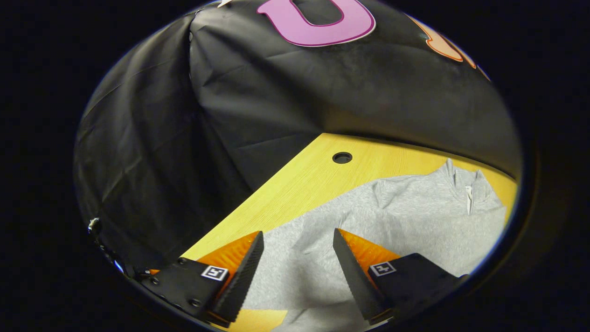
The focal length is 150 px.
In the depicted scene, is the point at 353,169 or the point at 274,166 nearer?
the point at 353,169

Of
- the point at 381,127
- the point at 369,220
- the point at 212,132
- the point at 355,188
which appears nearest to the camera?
the point at 369,220

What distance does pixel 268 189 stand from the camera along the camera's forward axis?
0.337 meters

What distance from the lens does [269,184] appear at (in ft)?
1.139

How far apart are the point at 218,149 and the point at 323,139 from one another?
41.3cm

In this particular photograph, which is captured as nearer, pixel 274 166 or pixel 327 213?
pixel 327 213

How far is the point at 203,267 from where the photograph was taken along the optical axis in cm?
5.9

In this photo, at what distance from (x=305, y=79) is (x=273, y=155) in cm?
31.3

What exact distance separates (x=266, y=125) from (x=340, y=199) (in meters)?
0.347

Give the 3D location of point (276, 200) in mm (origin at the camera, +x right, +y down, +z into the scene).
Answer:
(-38, 83, 303)

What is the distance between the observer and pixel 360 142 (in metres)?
0.403

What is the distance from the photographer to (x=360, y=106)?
368 millimetres

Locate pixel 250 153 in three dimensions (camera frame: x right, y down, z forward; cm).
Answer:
(-17.1, -5.5, 55.7)

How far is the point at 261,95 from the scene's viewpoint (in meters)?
0.372

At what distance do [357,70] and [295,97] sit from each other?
0.629 ft

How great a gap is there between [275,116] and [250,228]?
1.170 ft

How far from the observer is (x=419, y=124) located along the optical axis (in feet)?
0.957

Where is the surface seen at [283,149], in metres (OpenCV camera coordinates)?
(-0.040, -0.065, 0.512)

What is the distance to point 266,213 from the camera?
280 mm

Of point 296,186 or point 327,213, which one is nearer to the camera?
point 327,213

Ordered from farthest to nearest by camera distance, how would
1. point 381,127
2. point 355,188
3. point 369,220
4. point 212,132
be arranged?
point 212,132, point 381,127, point 355,188, point 369,220

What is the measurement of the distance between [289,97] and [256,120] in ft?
0.454

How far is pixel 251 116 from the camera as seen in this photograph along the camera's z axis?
43.7 centimetres
